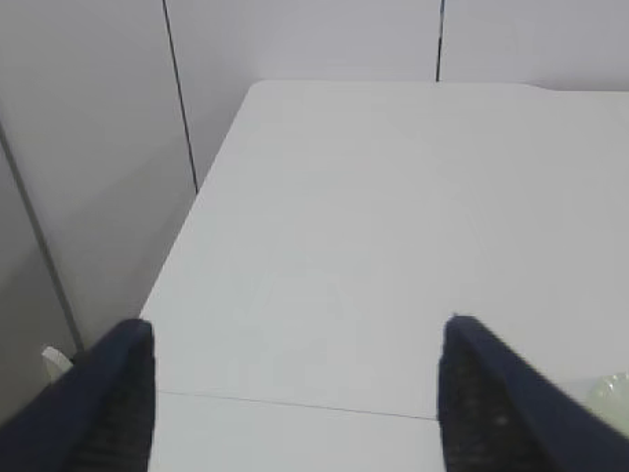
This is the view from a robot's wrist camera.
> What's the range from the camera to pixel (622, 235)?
28.1 inches.
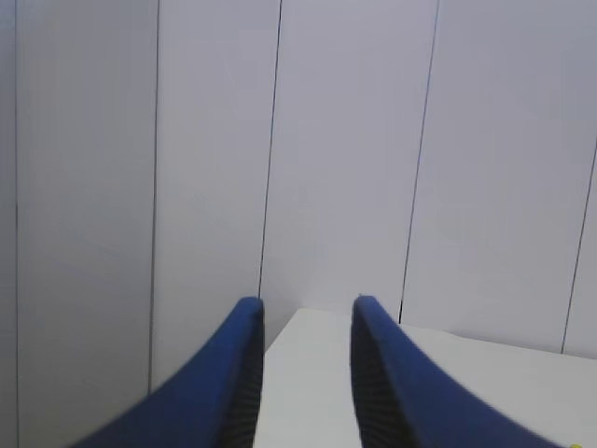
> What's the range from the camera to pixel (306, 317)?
45.0 inches.
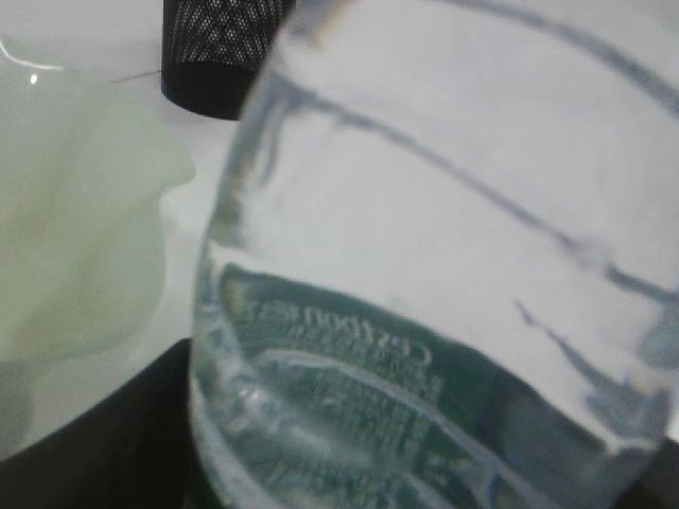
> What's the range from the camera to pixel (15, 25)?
15.0 inches.
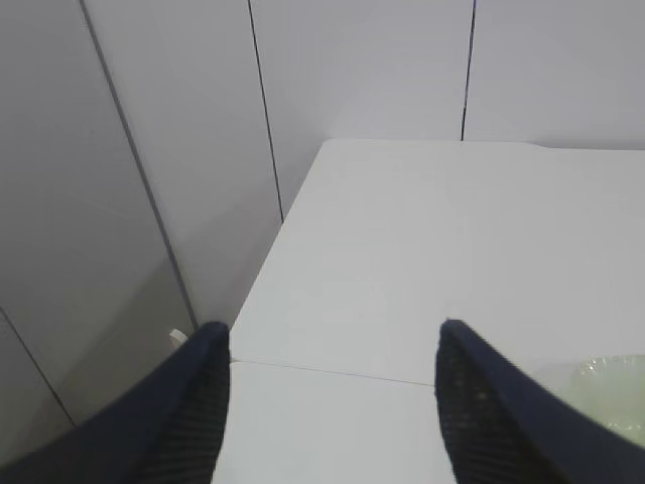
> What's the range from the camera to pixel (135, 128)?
45.2 inches.
